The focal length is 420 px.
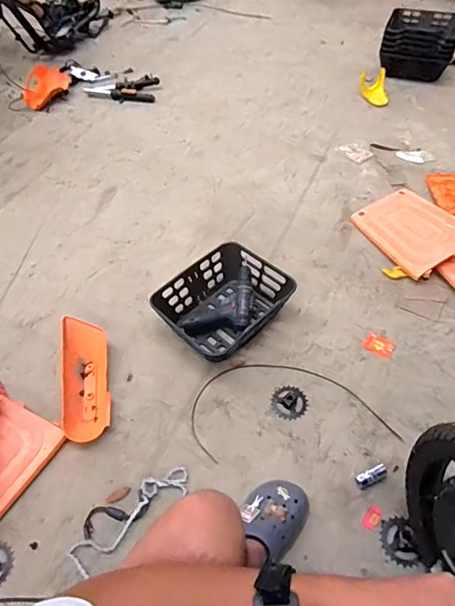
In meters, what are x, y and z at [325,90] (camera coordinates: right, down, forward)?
(0.469, -1.012, 2.016)

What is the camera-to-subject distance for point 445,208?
1.433m

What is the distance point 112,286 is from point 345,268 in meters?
0.722

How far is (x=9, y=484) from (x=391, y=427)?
859 millimetres

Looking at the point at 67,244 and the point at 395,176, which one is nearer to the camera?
the point at 67,244

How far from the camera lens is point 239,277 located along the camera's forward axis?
1.212 m

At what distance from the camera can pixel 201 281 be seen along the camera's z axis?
1210mm

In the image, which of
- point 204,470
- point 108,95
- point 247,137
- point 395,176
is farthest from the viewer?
point 108,95

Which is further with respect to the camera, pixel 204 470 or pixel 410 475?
pixel 204 470

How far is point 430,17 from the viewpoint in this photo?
2019 mm

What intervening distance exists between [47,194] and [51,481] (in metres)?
1.074

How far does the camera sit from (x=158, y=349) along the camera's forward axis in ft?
3.742

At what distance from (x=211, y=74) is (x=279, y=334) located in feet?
5.348

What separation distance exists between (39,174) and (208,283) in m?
0.930

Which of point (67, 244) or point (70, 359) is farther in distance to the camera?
point (67, 244)

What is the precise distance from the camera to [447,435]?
0.668 m

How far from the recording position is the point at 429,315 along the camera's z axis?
46.41 inches

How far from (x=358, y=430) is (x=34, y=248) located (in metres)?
1.147

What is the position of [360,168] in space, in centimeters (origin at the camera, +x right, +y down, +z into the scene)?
(51.4, -52.0, 163.0)

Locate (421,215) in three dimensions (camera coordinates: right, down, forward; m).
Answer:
(0.631, -0.285, 1.374)

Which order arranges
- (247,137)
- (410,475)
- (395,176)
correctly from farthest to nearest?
(247,137) > (395,176) > (410,475)

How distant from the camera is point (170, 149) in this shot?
1.752 meters

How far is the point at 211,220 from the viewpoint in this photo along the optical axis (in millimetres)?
1471
